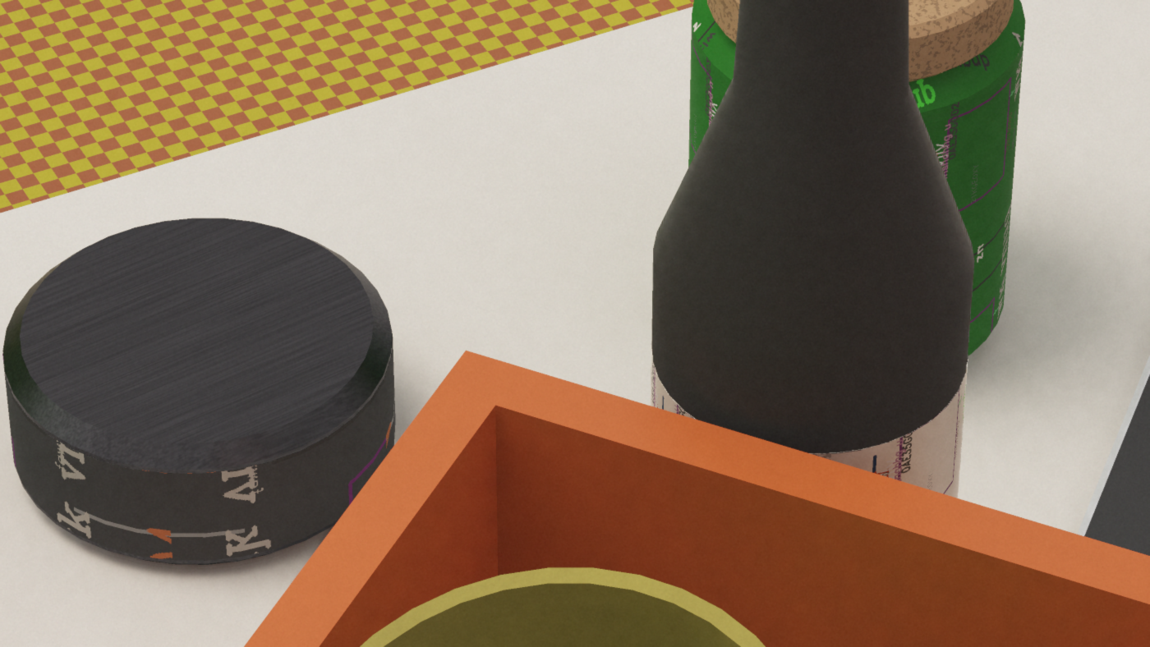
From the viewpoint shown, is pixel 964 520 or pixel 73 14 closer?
pixel 964 520

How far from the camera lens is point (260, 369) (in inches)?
39.29

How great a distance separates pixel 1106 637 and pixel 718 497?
76 millimetres

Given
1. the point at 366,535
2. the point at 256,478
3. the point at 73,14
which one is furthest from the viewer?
the point at 73,14

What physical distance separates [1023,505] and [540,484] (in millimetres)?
184

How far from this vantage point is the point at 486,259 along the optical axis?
1.083m

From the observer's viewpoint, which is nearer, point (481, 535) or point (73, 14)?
point (481, 535)

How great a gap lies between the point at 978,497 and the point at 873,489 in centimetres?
18.2

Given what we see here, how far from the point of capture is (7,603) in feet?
3.257

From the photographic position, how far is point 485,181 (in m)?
1.106

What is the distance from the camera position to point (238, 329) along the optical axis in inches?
39.70

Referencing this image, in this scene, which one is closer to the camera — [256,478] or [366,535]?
[366,535]

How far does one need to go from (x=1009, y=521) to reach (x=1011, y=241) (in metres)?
0.261

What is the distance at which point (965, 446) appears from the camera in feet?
3.386

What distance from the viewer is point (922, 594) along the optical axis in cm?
84.0

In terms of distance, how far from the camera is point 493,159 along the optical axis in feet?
3.649

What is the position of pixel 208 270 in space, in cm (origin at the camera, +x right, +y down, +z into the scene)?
(-8.1, -1.2, 102.4)

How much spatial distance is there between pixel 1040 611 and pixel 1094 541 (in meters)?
0.016

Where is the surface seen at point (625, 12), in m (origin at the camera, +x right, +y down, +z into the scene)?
(0.027, -0.165, 2.457)

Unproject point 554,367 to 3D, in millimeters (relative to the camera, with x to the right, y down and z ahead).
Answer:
(-5, 10, 1053)

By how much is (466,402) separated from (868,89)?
9.9 centimetres

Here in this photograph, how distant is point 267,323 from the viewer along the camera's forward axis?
3.313 feet

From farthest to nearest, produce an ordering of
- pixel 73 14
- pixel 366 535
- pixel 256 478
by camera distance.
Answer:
pixel 73 14 → pixel 256 478 → pixel 366 535
